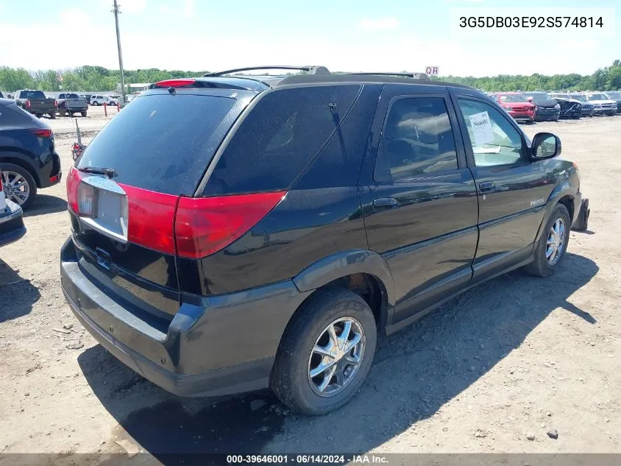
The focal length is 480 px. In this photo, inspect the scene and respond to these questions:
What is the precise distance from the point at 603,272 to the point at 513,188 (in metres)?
2.03

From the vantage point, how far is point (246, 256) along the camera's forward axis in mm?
2278

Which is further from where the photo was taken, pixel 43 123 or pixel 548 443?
pixel 43 123

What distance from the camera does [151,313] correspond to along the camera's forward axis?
2.46 meters

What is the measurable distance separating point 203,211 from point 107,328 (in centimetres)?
100

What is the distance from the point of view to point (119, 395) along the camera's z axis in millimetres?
3058

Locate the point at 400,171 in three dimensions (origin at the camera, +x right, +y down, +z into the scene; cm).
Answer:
(58, -39, 307)

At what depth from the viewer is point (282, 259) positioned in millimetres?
2401

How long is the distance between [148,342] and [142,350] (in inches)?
3.7

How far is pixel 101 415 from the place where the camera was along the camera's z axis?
288 cm

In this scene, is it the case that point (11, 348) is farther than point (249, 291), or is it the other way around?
point (11, 348)

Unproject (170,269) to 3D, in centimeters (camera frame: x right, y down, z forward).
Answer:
(-67, 18, 229)

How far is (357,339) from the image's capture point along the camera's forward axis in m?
2.97

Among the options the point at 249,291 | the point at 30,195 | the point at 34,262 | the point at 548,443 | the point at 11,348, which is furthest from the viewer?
the point at 30,195

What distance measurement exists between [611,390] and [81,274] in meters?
3.54

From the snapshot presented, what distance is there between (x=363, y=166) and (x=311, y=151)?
0.39 metres

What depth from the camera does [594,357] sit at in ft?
11.7

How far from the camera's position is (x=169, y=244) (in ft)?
7.35

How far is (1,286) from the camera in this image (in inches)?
179

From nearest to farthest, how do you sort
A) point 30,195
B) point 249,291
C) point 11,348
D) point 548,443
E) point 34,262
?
point 249,291, point 548,443, point 11,348, point 34,262, point 30,195

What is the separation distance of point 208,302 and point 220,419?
1.00 m

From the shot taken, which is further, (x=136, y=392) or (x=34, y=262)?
(x=34, y=262)

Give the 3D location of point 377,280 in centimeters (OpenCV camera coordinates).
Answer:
(42, 29, 300)
